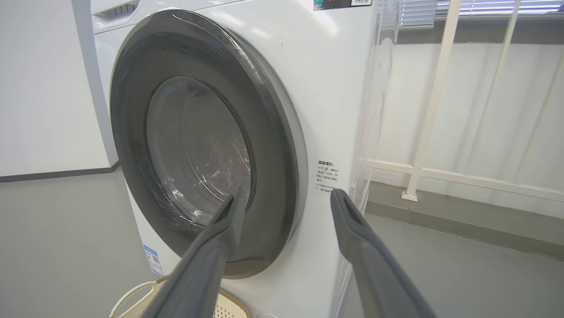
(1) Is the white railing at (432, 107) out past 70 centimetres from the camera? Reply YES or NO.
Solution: YES
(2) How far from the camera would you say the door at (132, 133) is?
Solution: 47 centimetres
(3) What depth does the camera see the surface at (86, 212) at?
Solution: 102 centimetres
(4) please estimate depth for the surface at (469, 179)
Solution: 92 centimetres
